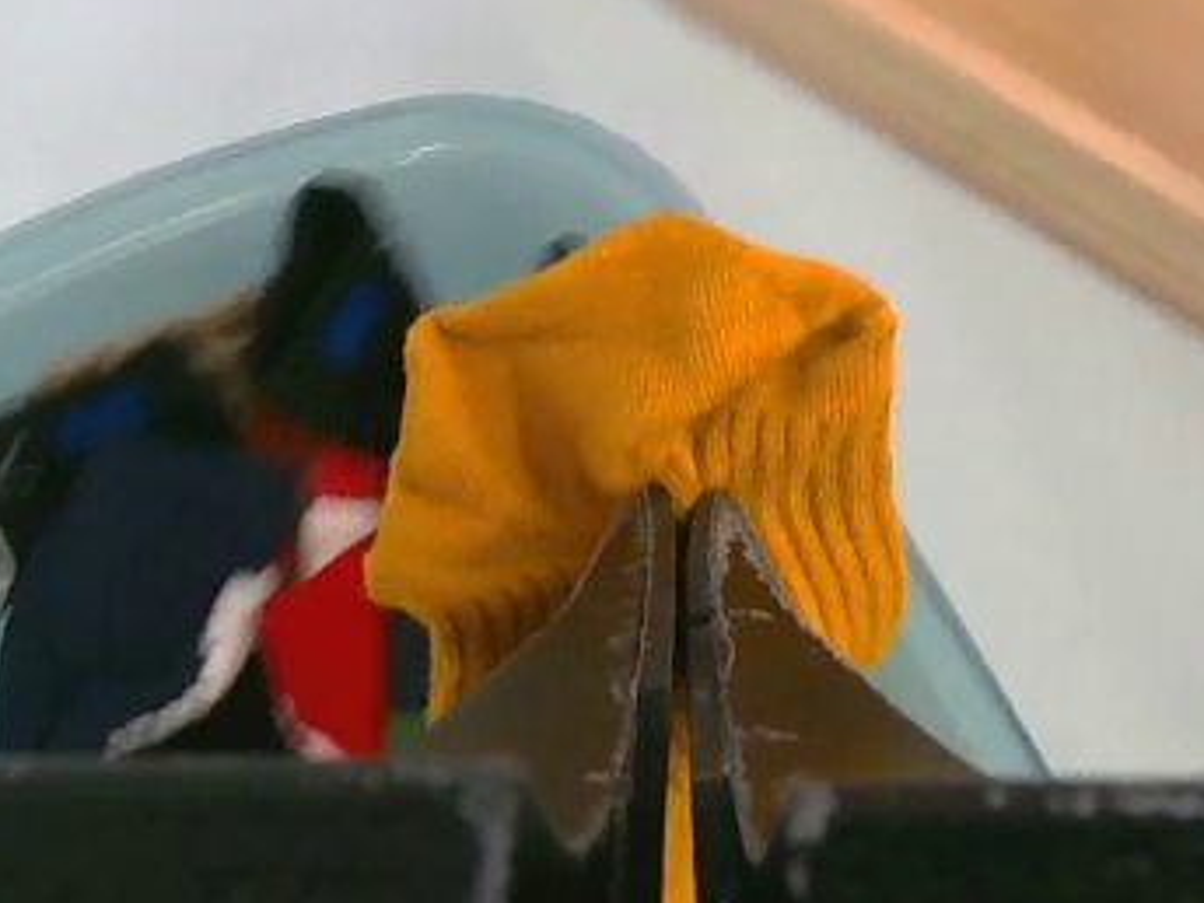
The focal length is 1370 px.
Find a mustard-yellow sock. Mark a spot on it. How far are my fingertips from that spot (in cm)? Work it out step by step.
Where the fingertips would meet: pixel (680, 530), depth ≈ 14.9 cm
Mustard-yellow sock: pixel (691, 358), depth ≈ 14.3 cm
Ahead = object depth − fingertip depth = 14.3 − 14.9 = -0.6 cm
Right of the fingertips ≈ 0.1 cm
Down from the fingertips ≈ -1.9 cm
Total distance = √(ahead² + right² + down²) = √((-0.6)² + 0.1² + (-1.9)²) = 2.0 cm
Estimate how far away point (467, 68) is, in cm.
49.0
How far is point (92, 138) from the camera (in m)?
0.459
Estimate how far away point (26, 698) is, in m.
0.340
